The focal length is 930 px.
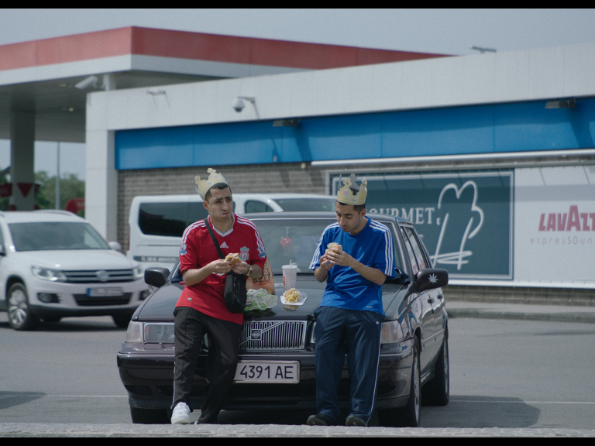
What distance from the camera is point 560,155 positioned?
18.6 m

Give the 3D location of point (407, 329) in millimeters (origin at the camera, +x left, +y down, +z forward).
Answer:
(-701, 676, 5953)

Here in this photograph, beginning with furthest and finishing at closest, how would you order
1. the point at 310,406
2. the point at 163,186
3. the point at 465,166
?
1. the point at 163,186
2. the point at 465,166
3. the point at 310,406

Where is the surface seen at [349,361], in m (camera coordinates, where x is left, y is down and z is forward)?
(-0.31, 0.83, 5.61)

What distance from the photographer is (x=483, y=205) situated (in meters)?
19.7

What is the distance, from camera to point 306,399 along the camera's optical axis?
5.67 metres

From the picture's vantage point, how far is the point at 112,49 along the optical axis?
2562 cm

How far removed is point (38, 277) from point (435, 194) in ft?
31.4

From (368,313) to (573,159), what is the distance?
13843 millimetres

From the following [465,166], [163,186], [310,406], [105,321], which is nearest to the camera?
[310,406]

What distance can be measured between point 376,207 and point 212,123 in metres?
5.27

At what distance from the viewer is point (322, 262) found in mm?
5697

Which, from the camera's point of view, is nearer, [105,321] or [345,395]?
[345,395]

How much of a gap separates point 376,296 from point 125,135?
20.9 metres

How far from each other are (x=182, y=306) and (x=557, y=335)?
9462 millimetres

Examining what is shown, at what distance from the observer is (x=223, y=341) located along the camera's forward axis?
5.64 meters

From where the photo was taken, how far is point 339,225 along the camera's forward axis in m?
5.97

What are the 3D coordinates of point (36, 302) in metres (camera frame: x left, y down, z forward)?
(3.90, 1.19, 13.91)

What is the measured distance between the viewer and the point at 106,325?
15286 millimetres

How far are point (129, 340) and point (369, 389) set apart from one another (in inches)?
61.0

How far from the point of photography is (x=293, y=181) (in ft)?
74.1

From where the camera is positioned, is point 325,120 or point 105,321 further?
point 325,120

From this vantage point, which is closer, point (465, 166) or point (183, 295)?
point (183, 295)
